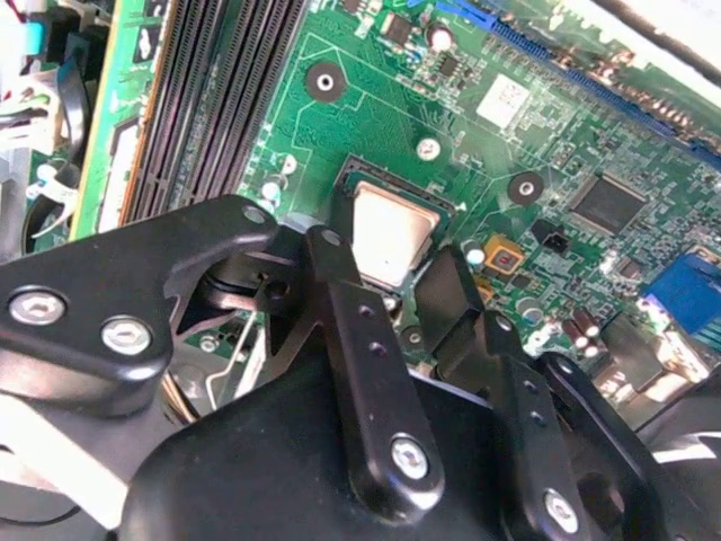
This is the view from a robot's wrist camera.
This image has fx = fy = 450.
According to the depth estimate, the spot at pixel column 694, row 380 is 15.3 cm from the camera.
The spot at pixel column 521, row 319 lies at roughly 18.3 cm from the camera.
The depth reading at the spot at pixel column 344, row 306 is 8.8 cm.
